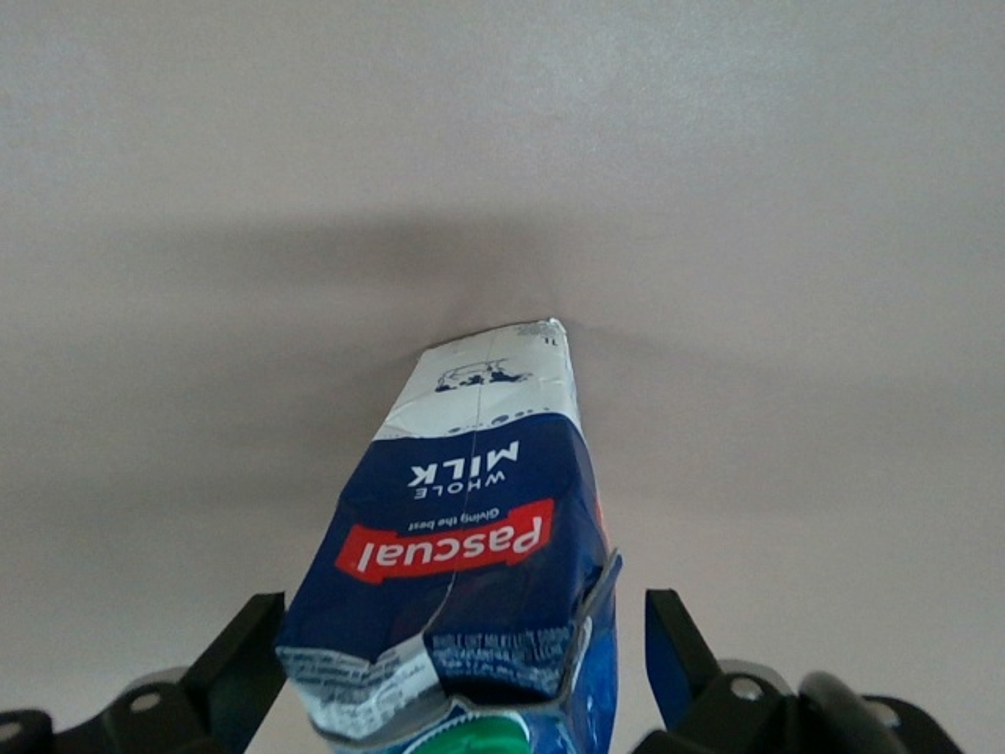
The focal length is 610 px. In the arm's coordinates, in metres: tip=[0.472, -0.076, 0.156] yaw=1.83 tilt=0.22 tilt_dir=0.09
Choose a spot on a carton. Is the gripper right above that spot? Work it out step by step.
Carton: pixel (473, 567)
Spot straight below the gripper: (466, 600)
Gap right in the picture ≈ 0.004 m
Gap up in the picture ≈ 0.023 m
Picture right, in the arm's axes = (cos(yaw), sin(yaw)) = (cos(1.83), sin(1.83)) = (-0.256, 0.967)
Picture up, in the arm's axes = (-sin(yaw), cos(yaw)) = (-0.967, -0.256)
Move = gap right × picture right + gap up × picture up = 0.004 × (-0.256, 0.967) + 0.023 × (-0.967, -0.256) = (-0.023, -0.002) m
New position = tip + move = (0.472, -0.076) + (-0.023, -0.002) = (0.449, -0.078) m
Distance to move = √((-0.023)² + (-0.002)²) = 0.023 m
Lined up (within 0.02 m)? 0.023 ≥ 0.02, so no
